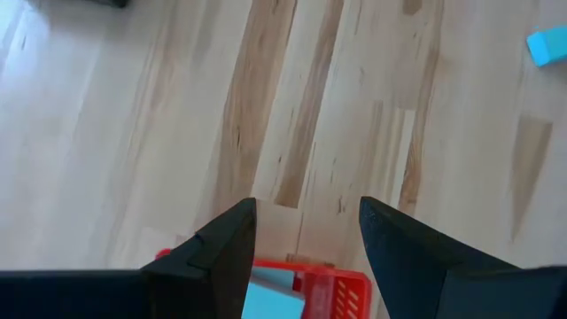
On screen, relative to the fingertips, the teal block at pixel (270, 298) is lower.
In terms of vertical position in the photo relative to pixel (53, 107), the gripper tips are further down.
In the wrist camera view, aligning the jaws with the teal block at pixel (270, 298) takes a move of 2 cm to the left and 12 cm down.
